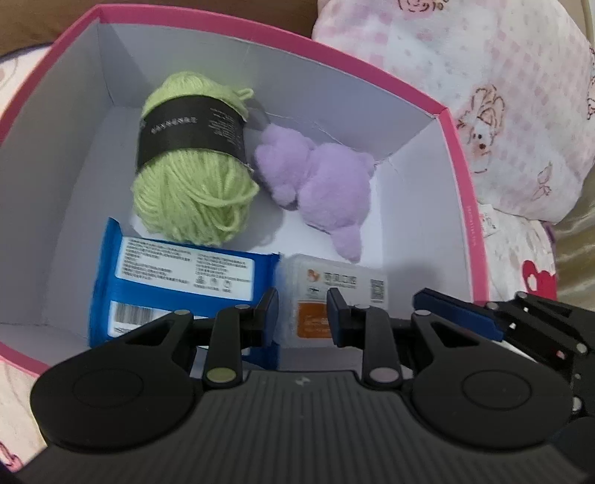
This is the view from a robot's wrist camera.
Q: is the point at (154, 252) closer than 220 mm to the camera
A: Yes
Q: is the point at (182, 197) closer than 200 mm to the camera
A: Yes
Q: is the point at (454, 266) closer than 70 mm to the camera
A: No
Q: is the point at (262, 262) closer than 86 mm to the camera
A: No
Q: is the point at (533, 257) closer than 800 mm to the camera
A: Yes
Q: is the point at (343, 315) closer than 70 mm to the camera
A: No
